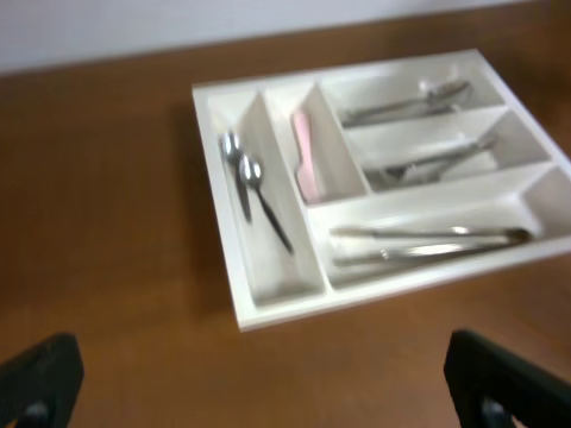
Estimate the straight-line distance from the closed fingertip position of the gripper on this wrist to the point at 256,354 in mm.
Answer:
312

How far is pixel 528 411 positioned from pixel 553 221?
505 mm

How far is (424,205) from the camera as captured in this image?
47.4 centimetres

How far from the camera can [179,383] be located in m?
0.367

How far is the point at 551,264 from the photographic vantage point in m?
0.465

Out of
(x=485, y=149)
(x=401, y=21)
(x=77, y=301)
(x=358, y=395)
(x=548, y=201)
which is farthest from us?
(x=401, y=21)

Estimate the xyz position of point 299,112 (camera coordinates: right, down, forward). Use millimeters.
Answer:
(19, -148, 564)

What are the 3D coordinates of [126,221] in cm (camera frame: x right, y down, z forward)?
(-19.3, 0.9, 45.8)

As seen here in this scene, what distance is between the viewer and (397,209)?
0.469m

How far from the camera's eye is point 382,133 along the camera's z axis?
514mm

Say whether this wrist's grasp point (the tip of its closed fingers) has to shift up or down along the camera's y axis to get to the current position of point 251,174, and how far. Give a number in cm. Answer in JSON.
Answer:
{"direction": "up", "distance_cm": 8.4}

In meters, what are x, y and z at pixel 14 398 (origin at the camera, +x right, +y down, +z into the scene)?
(-0.050, 0.034, 0.069)

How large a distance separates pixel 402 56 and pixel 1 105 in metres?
0.639

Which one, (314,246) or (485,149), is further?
(485,149)

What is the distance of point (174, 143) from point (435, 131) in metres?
0.359

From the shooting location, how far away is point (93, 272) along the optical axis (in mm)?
420

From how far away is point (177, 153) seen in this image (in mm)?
520

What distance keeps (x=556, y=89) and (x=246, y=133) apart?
50.6 cm

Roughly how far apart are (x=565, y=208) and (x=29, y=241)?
2.098 ft

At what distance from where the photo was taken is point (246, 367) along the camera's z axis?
379mm

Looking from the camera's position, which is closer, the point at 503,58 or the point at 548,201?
the point at 548,201

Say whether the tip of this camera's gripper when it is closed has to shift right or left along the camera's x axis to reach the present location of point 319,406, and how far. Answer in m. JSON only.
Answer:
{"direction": "right", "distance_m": 0.037}

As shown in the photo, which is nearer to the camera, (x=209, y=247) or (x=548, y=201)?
(x=209, y=247)

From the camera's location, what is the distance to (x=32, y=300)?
39.8 cm

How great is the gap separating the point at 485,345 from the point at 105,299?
1.328 ft

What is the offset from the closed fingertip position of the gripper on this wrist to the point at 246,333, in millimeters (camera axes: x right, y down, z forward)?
(-35, 89, 302)

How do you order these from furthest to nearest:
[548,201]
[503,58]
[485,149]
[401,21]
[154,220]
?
[401,21] → [503,58] → [485,149] → [548,201] → [154,220]
